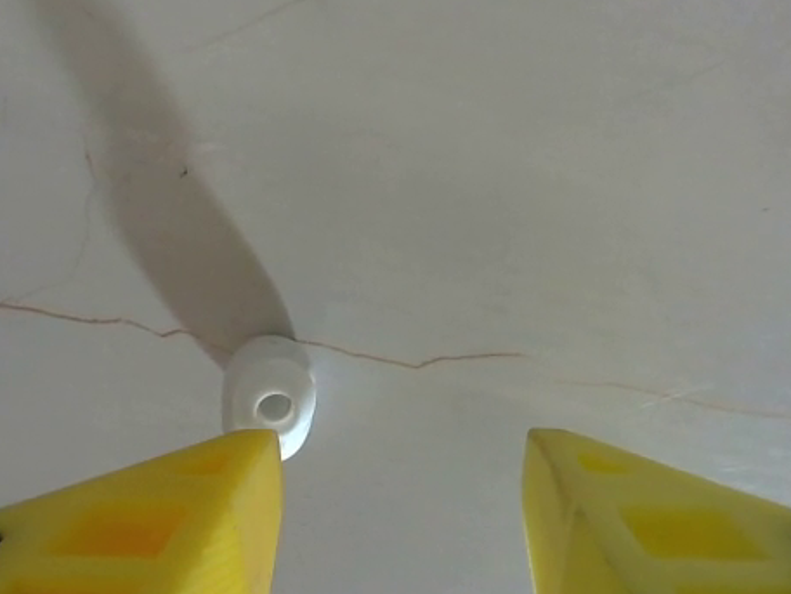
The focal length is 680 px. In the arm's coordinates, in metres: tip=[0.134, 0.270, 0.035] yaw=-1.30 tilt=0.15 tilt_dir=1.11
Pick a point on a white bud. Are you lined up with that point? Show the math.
White bud: pixel (269, 400)
Going straight down, the gripper lands at: (418, 368)
Error right in the image ≈ -0.023 m
Error up in the image ≈ -0.001 m
Image right, in the arm's axes = (cos(yaw), sin(yaw)) = (cos(-1.30), sin(-1.30)) = (0.267, -0.964)
Image up, in the arm's axes = (-sin(yaw), cos(yaw)) = (0.964, 0.267)
Move = error right × image right + error up × image up = -0.023 × (0.267, -0.964) + (-0.001) × (0.964, 0.267) = (-0.007, 0.022) m
New position = tip + move = (0.134, 0.270) + (-0.007, 0.022) = (0.127, 0.292) m
Distance to move = √((-0.007)² + 0.022²) = 0.023 m
Lined up (within 0.02 m)? 0.023 ≥ 0.02, so no
